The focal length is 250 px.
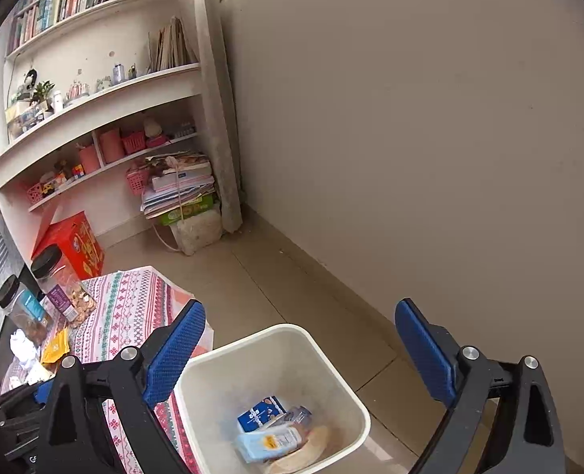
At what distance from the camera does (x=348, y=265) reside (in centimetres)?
62.9

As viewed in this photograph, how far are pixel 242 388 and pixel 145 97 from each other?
912 mm

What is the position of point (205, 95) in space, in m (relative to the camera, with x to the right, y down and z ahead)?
(-0.317, -0.511, 0.745)

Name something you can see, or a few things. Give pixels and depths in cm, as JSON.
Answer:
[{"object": "white bin", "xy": [275, 367], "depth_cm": 40.9}]

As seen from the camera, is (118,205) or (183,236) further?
(118,205)

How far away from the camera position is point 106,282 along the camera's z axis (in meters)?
0.47

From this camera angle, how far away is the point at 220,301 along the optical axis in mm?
768

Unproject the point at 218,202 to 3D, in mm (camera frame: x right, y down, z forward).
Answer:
(-308, -142, 994)

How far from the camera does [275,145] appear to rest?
0.73 meters

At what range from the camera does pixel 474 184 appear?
28.0cm

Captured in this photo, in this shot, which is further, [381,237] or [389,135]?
[381,237]

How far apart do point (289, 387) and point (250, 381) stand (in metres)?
0.11

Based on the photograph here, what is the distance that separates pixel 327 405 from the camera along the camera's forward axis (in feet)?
1.18

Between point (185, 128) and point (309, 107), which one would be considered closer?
point (309, 107)

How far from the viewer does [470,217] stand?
0.30 meters

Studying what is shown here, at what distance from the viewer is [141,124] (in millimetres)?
931

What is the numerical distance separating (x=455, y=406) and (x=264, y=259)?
35.60 inches

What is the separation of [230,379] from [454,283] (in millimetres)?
431
